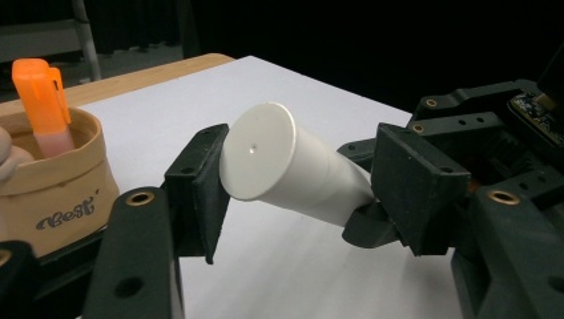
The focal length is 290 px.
- What is the Euclidean distance between the surface at <104, 201> and the white tube at <293, 173>, in millimeters? A rough figure will do.
= 192
- the depth at the surface at <165, 105>, in millimeters? A rough figure will do.
= 390
- Now determine: the surface at <238, 298> or the white tube at <293, 173>, which is farther from the camera?
= surface at <238, 298>
